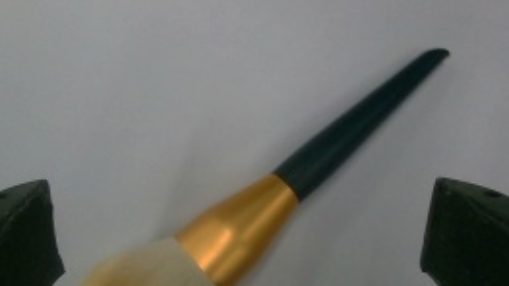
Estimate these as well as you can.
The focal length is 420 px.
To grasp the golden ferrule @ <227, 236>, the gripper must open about 2.4 cm.
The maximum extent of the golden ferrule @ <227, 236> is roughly 4.4 cm.
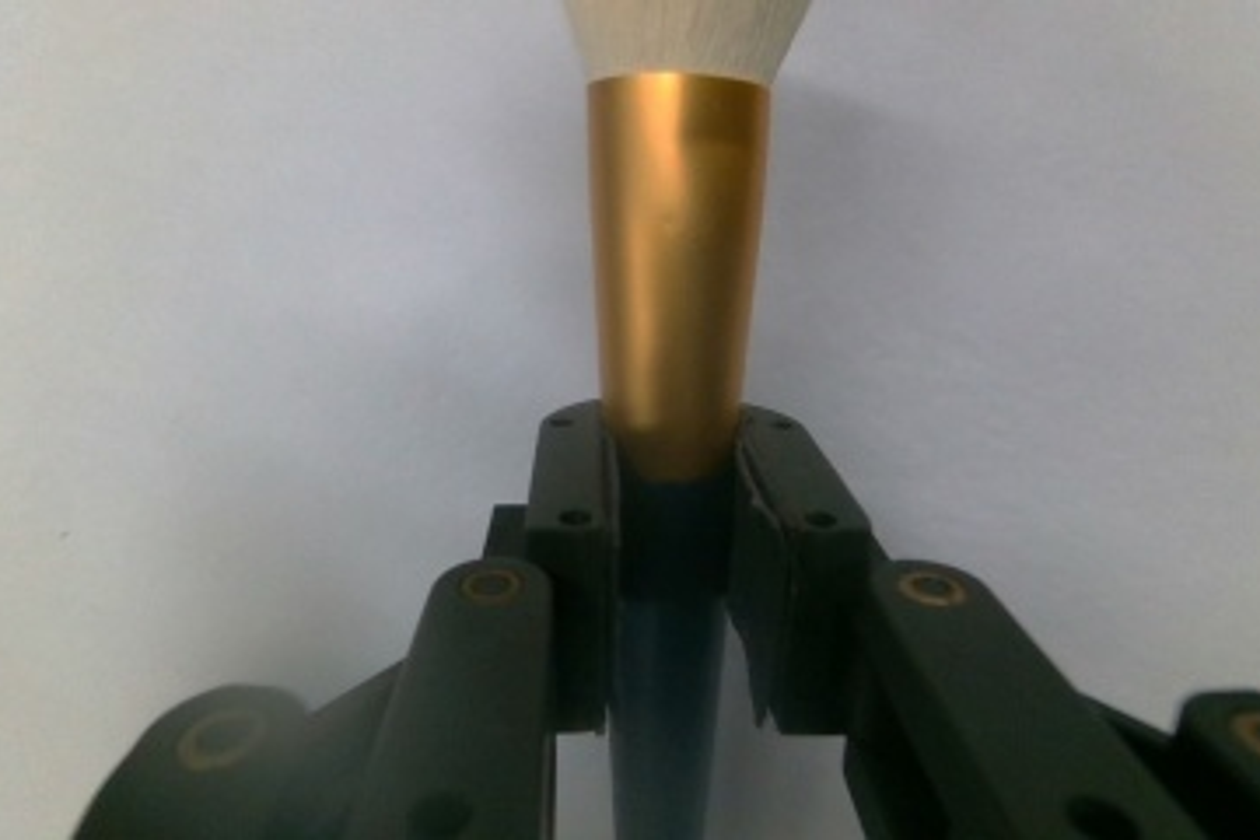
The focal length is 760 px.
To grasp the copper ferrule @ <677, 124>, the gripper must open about 1.8 cm.
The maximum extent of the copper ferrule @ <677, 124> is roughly 4.5 cm.
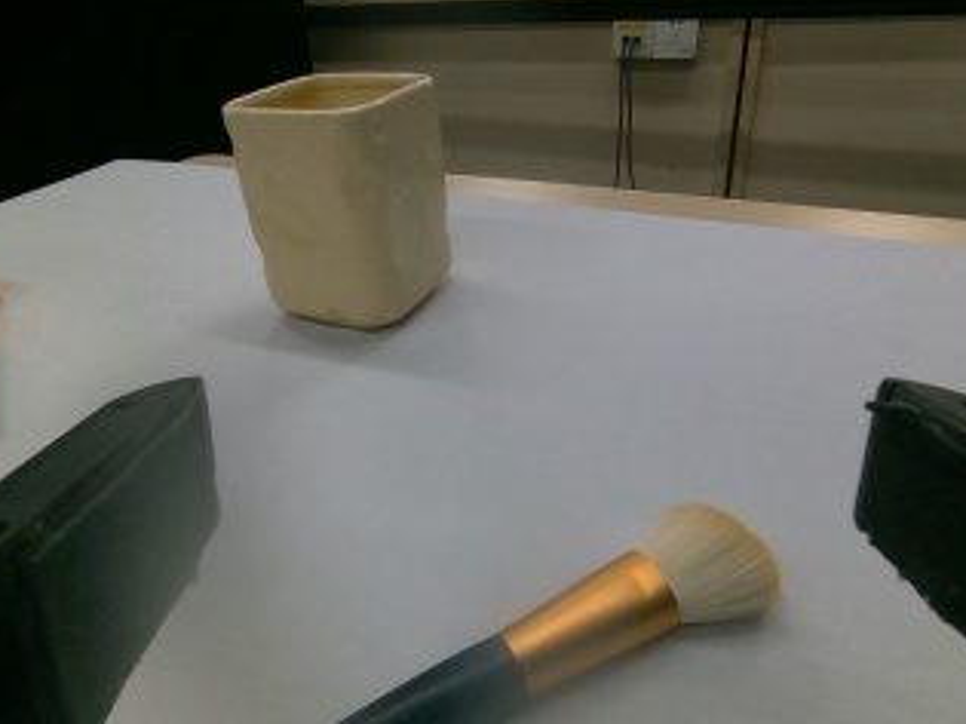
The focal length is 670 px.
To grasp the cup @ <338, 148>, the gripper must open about 9.5 cm.
